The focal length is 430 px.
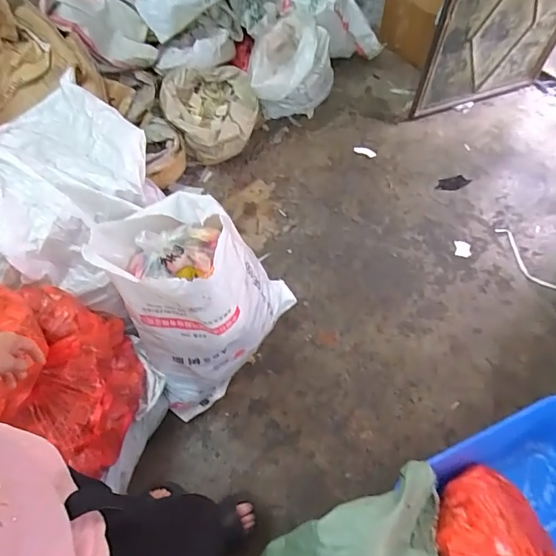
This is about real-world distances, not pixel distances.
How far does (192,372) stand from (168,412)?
0.681ft

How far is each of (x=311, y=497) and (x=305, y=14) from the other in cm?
159.3

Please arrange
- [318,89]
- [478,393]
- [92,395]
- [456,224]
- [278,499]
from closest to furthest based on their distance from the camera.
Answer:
[92,395] → [278,499] → [478,393] → [456,224] → [318,89]

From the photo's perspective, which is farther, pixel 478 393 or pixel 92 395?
pixel 478 393

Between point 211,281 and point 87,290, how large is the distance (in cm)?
44.6

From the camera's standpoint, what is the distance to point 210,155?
1.562m

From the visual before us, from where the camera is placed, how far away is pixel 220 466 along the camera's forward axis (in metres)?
1.148

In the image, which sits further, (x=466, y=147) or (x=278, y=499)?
(x=466, y=147)

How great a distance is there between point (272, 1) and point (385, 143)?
658 mm

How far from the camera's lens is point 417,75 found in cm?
187.7

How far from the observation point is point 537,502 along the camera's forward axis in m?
1.083

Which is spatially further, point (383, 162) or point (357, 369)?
point (383, 162)

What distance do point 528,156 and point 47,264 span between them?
1.672 m

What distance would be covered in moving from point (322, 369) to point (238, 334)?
38.2cm

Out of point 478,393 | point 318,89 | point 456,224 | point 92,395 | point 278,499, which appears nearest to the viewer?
point 92,395

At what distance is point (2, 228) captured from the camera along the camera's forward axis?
96.8 centimetres

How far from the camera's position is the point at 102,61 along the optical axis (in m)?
1.558

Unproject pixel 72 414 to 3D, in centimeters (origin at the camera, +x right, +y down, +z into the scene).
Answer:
(-42.5, 28.3, 87.0)

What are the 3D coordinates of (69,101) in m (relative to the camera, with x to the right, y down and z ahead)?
(-0.624, -0.527, 1.287)

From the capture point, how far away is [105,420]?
3.080 ft

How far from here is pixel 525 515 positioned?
3.249 ft

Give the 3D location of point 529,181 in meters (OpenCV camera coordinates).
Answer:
(0.900, -0.344, 1.593)

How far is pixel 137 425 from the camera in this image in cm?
107.8
